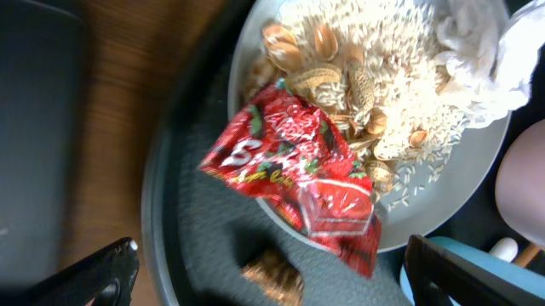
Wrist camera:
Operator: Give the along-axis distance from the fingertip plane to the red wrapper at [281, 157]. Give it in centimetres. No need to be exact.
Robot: Roughly 5 cm.
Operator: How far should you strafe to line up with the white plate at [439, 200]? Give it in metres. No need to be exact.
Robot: Maybe 0.12 m to the right.
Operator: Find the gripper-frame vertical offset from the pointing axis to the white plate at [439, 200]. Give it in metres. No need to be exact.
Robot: Move the gripper 0.04 m down.
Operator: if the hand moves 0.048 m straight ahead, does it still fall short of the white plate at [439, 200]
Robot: Yes
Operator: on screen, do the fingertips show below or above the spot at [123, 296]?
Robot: The fingertips appear above the spot at [123, 296] in the picture.
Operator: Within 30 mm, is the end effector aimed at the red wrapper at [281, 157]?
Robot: Yes
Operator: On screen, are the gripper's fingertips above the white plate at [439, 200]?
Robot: No.
